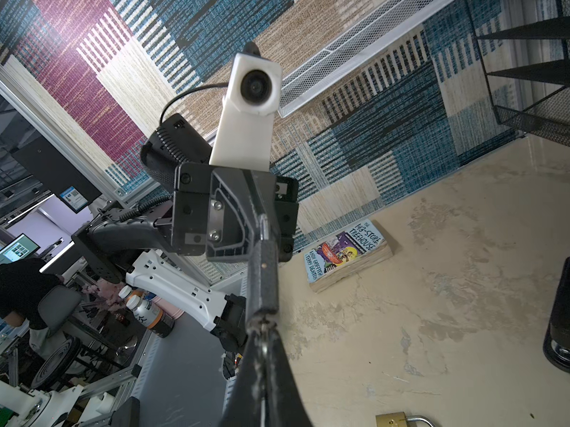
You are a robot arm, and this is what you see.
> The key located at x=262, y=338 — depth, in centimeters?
9 centimeters from the camera.
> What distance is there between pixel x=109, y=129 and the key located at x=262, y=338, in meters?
0.74 meters or so.
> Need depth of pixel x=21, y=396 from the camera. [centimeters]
Estimated at 69 centimeters.
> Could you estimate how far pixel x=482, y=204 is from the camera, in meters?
The camera is 0.52 meters from pixel x=482, y=204.
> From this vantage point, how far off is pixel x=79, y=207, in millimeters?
The camera is 767 millimeters from pixel x=79, y=207.
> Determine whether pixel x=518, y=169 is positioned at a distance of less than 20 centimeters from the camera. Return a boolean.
false
